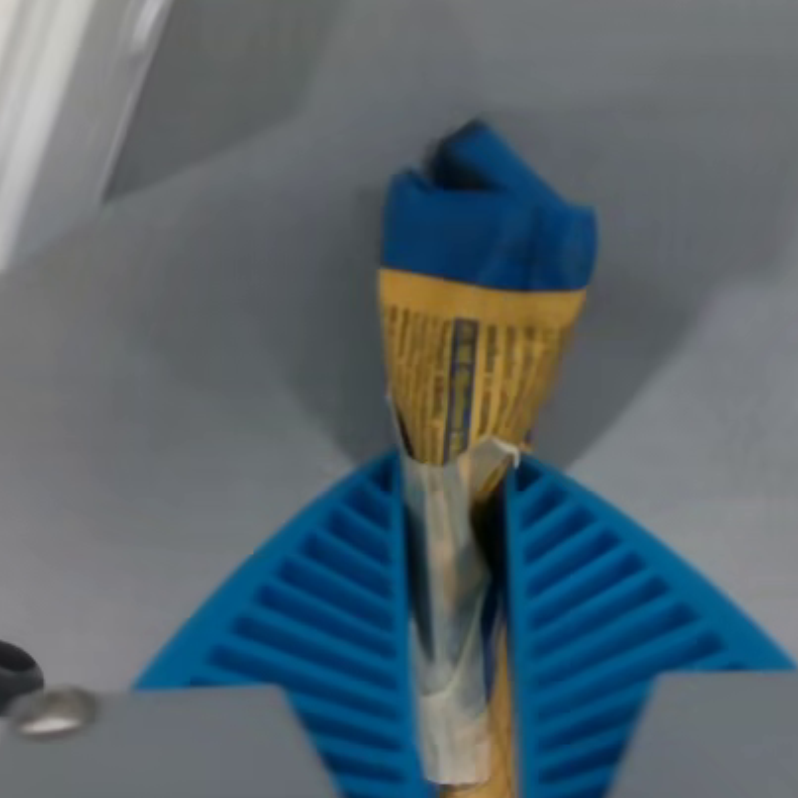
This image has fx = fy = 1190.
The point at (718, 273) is 0 centimeters above the tabletop.
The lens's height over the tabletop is 18 centimeters.
